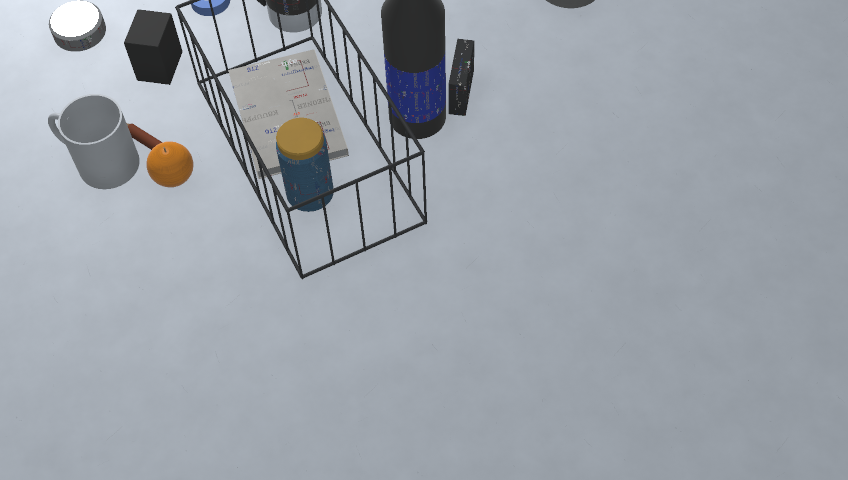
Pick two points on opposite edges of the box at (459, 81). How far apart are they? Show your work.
True span ≈ 11.3 cm
Edges: (454, 114), (467, 40)
Span in the image = √((467 − 454)² + (114 − 40)²) = 75 px
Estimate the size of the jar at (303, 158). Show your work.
True span ≈ 11.9 cm
Edges: (295, 118), (312, 197)
Span in the image = √((312 − 295)² + (197 − 118)²) = 81 px
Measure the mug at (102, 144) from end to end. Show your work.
True span ≈ 13.8 cm
Edges: (74, 100), (125, 181)
Span in the image = √((125 − 74)² + (181 − 100)²) = 96 px
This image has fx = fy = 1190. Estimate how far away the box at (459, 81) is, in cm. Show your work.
Depth = focal length × true span / span in the image = 1190 × 11.3 / 75 = 179.3 cm
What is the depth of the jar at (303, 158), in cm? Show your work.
Depth = focal length × true span / span in the image = 1190 × 11.9 / 81 = 174.8 cm
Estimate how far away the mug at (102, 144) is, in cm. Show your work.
Depth = focal length × true span / span in the image = 1190 × 13.8 / 96 = 171.1 cm
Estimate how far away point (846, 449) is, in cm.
152.8
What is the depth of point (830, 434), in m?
1.539
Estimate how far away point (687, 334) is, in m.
1.620
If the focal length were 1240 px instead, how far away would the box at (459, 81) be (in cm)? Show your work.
Depth = focal length × true span / span in the image = 1240 × 11.3 / 75 = 186.8 cm
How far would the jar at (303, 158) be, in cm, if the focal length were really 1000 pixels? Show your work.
Depth = focal length × true span / span in the image = 1000 × 11.9 / 81 = 146.9 cm
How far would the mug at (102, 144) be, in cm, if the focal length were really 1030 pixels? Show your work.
Depth = focal length × true span / span in the image = 1030 × 13.8 / 96 = 148.1 cm
